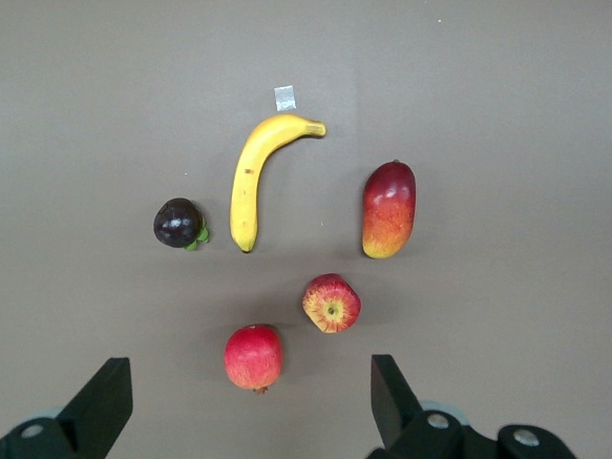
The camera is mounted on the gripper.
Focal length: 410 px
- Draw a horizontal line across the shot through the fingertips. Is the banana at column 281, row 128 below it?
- no
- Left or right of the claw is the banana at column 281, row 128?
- right
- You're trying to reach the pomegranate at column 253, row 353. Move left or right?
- left
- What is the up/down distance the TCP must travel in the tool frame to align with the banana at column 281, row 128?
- up 133 mm
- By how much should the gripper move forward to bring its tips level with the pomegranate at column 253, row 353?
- about 324 mm
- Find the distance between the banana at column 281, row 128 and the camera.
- about 493 mm
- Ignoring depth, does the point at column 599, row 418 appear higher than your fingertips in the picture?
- no
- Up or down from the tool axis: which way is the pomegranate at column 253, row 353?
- down
